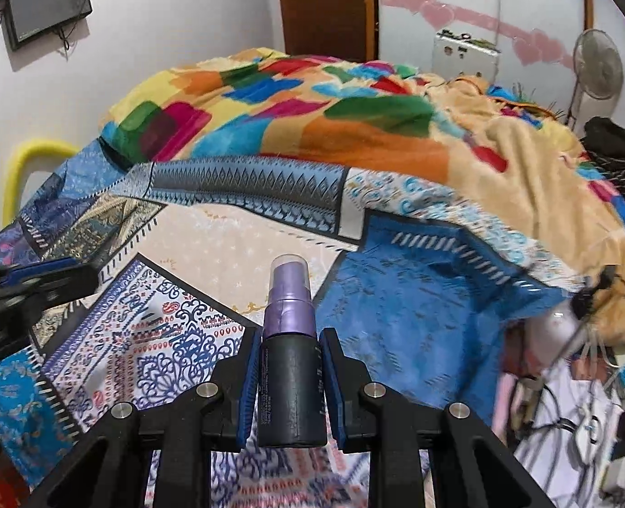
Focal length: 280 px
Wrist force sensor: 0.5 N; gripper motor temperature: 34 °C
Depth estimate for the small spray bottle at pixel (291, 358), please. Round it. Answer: I'd say 9 cm.
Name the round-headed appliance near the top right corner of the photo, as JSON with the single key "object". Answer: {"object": "fan"}
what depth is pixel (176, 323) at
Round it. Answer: Roughly 21 cm.
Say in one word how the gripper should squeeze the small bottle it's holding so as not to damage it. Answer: Gently
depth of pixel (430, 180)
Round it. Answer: It's roughly 27 cm from the lens.
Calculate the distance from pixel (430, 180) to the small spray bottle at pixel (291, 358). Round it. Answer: It's about 25 cm.
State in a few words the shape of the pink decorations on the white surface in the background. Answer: Heart-shaped
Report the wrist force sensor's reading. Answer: It reads 0.5 N
